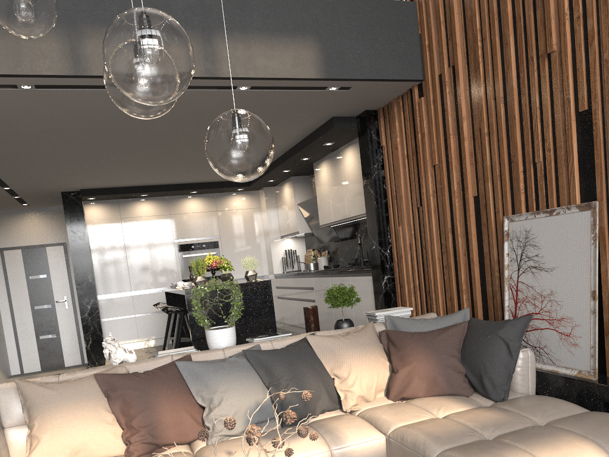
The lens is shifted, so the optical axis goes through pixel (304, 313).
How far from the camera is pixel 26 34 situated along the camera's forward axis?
1554mm

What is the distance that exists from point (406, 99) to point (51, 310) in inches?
266

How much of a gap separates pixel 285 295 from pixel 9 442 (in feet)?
17.9

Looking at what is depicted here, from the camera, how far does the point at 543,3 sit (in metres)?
3.05

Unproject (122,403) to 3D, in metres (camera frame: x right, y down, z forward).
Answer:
(-0.99, 0.49, 2.83)

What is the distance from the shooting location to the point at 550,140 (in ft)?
10.2

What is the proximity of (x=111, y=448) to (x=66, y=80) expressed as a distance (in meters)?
2.39

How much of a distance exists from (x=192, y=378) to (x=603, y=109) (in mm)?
2699

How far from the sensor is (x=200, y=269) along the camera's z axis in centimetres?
535

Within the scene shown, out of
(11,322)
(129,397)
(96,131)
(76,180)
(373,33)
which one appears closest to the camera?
(129,397)

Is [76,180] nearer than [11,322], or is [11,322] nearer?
[76,180]

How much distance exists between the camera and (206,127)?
488 centimetres

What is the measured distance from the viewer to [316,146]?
578cm

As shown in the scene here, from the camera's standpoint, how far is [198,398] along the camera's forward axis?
2963 millimetres

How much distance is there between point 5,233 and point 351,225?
5.60 metres

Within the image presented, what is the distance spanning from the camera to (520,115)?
131 inches

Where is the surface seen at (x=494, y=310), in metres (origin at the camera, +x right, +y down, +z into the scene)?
(1.40, -0.02, 3.82)

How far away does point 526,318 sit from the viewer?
3.09 metres

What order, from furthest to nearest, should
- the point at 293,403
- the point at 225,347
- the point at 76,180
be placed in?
the point at 76,180
the point at 225,347
the point at 293,403

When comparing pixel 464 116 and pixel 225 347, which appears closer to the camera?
pixel 225 347

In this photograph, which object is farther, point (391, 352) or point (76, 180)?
point (76, 180)

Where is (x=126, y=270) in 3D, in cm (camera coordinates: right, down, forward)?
(-273, -66, 797)

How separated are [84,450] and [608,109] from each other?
3.28 meters
